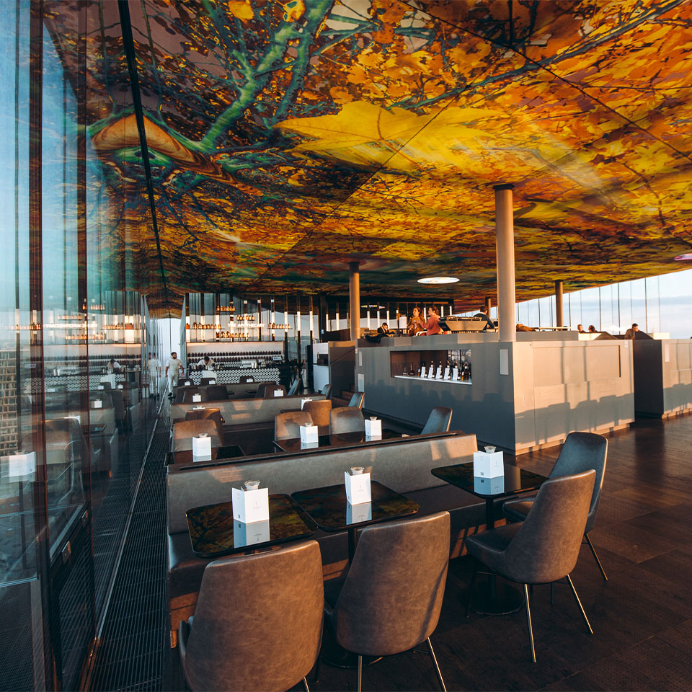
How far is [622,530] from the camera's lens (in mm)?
3275

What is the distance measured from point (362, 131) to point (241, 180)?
7.01 ft

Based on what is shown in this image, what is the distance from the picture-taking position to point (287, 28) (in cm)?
311

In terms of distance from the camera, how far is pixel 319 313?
18.3 meters

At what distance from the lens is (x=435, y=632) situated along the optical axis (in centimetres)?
215

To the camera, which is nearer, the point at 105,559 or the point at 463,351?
the point at 105,559

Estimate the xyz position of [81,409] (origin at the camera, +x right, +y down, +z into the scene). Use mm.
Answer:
(-1288, 307, 1945)

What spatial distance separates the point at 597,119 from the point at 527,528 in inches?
181

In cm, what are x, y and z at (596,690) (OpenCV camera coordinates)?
(110, 151, 176)

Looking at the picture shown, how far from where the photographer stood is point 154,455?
622 cm

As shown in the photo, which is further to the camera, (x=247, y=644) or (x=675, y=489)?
(x=675, y=489)

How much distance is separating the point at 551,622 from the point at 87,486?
2.63 metres

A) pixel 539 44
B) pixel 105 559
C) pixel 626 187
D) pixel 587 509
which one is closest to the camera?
pixel 587 509

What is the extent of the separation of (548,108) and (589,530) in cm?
405

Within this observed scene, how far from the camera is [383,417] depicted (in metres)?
8.85

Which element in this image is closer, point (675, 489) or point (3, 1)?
point (3, 1)

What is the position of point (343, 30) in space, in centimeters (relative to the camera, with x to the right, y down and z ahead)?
(-2, -246, 312)

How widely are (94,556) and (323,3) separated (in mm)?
3869

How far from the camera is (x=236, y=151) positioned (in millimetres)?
5023

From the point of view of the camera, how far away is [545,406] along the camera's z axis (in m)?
5.97

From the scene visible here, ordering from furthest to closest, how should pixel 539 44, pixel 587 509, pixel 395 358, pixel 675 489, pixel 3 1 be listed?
pixel 395 358 → pixel 675 489 → pixel 539 44 → pixel 587 509 → pixel 3 1

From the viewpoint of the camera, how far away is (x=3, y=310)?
3.57ft

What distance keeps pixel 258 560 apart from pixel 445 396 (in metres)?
6.09
